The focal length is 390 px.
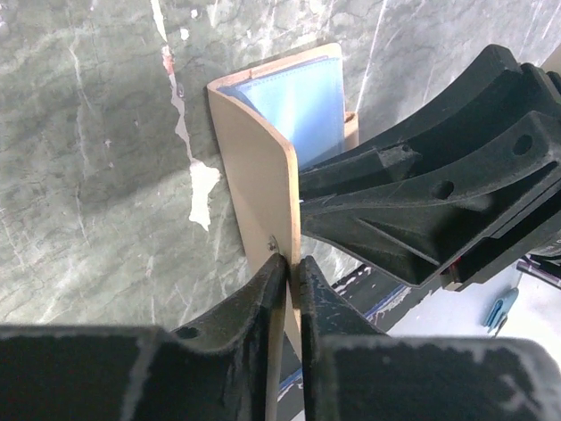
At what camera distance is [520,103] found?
0.501 feet

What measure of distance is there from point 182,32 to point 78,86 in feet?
0.146

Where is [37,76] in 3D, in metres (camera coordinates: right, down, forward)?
(-0.079, -0.044, 0.131)

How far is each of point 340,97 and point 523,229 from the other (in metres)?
0.115

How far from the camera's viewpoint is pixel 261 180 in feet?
0.489

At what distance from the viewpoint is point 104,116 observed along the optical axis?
0.490ft

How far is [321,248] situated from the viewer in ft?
0.900

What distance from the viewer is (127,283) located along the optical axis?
7.24 inches

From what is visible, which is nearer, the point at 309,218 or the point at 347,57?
the point at 309,218

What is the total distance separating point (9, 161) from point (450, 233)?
176mm

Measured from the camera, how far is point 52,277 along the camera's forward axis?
161 millimetres

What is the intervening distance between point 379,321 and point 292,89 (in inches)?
10.57

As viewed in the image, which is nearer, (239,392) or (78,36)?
(239,392)

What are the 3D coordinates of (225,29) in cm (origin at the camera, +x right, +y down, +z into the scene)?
(-2.3, -7.6, 16.5)

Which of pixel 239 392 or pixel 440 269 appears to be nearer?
pixel 239 392

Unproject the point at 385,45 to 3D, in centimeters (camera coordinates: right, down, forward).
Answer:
(6.5, -10.1, 23.2)

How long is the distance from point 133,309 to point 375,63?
193 millimetres

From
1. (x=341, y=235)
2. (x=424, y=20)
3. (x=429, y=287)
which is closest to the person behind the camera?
(x=341, y=235)

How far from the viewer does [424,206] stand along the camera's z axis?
0.167m

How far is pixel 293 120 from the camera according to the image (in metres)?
0.197

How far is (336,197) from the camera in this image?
0.176 m

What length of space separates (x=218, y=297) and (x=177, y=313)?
25 millimetres

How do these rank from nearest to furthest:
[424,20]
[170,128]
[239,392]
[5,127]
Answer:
1. [239,392]
2. [5,127]
3. [170,128]
4. [424,20]
